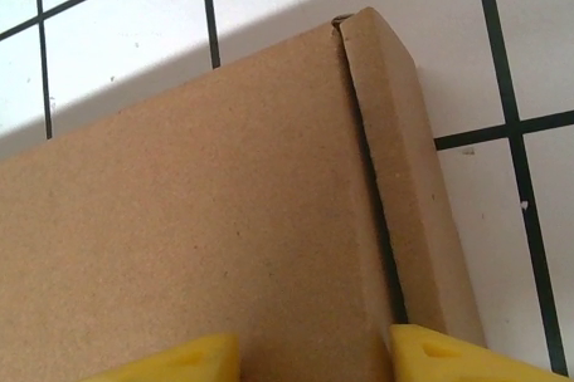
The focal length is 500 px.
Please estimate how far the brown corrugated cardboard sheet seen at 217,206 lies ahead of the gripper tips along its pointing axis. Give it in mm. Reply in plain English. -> 36 millimeters forward.
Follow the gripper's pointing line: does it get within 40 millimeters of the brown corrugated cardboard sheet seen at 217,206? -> yes
